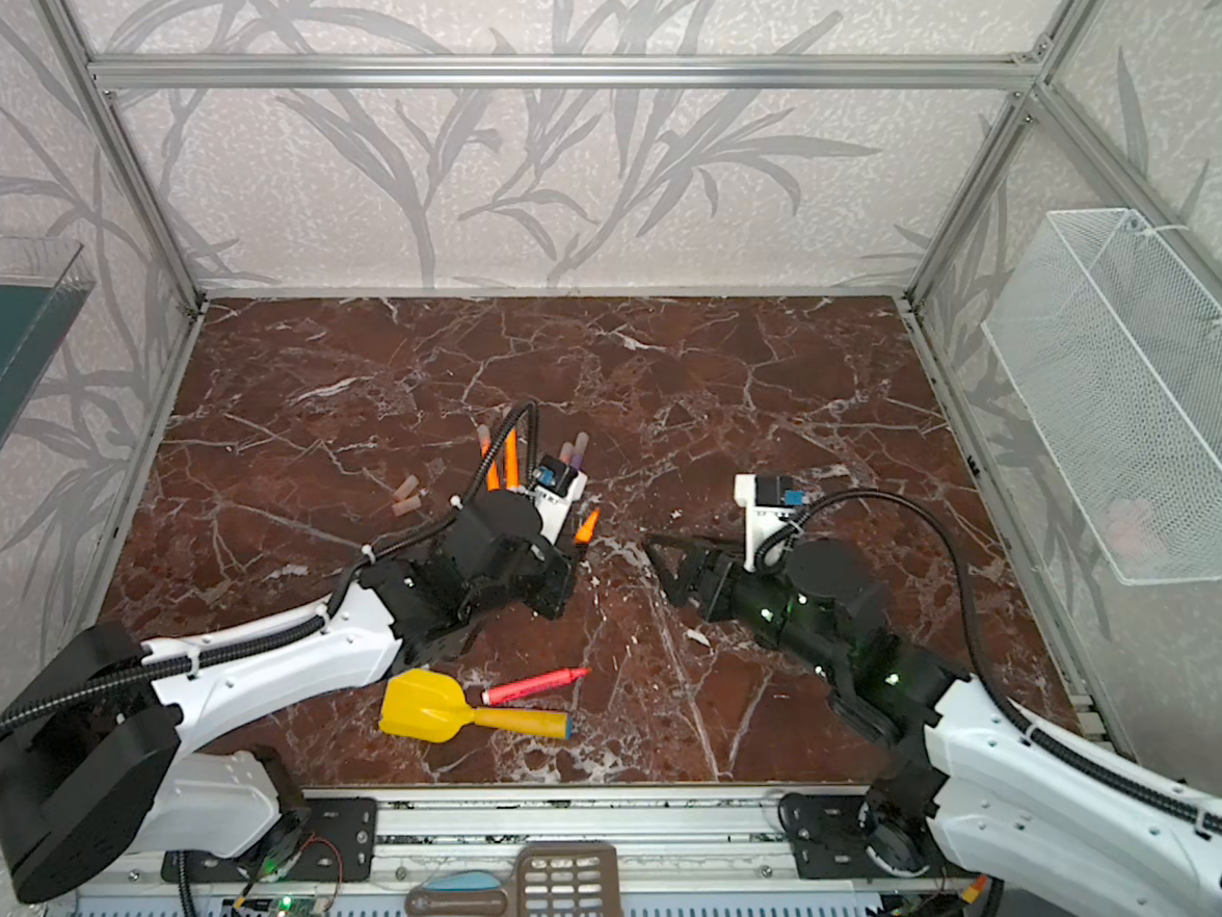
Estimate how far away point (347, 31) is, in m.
0.948
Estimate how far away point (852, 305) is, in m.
1.230
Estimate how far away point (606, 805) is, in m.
0.787
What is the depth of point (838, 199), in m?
1.154
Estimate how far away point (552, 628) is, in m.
0.888
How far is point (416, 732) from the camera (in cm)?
81.1
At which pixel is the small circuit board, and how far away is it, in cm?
(298, 900), 72.2 cm
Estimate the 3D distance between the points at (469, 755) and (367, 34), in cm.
84.5
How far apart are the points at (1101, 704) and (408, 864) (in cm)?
79.7
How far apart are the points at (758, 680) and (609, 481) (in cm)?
29.6
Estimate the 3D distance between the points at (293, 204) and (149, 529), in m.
0.499
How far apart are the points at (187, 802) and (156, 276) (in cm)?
85.9
